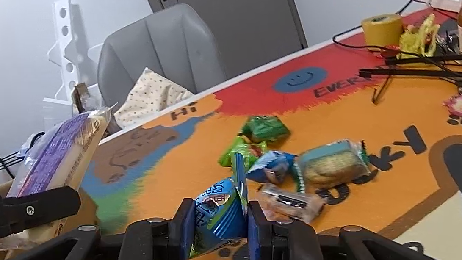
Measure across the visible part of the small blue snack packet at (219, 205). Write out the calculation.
True size ≈ 2.2 cm
Opposite edges: (195, 203), (247, 208)
Apparent size = √((247 - 195)² + (208 - 203)²) = 52 px
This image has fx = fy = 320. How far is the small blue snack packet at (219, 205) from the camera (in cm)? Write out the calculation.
Distance = focal length × true size / apparent size = 320 × 2.2 / 52 = 13.5 cm
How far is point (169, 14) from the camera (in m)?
1.139
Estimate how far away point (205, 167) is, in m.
0.411
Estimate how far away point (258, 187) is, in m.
0.308
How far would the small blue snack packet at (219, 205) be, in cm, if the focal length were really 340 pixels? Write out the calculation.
Distance = focal length × true size / apparent size = 340 × 2.2 / 52 = 14.4 cm
